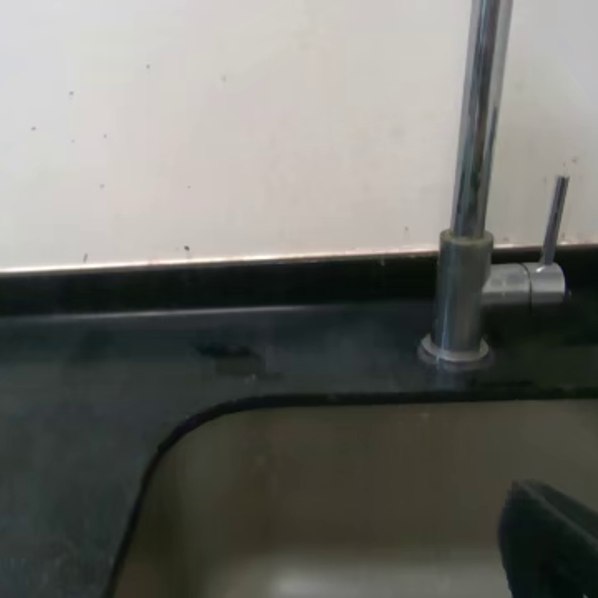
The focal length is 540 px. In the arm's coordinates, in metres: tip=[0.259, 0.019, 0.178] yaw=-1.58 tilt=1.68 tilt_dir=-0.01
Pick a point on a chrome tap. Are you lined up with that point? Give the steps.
Chrome tap: pixel (470, 166)
Going straight down, the gripper lands: below the image
Gap right in the image ≈ 0.131 m
Gap up in the image ≈ 0.305 m
Image right, in the arm's axes = (cos(yaw), sin(yaw)) = (cos(-1.58), sin(-1.58)) = (-0.009, -1.000)
Image up, in the arm's axes = (-sin(yaw), cos(yaw)) = (1.000, -0.009)
Move = gap right × image right + gap up × image up = 0.131 × (-0.009, -1.000) + 0.305 × (1.000, -0.009) = (0.304, -0.134) m
New position = tip + move = (0.259, 0.019) + (0.304, -0.134) = (0.563, -0.115) m
Distance to move = √(0.304² + (-0.134)²) = 0.332 m
Lined up (within 0.02 m)? 0.332 ≥ 0.02, so no
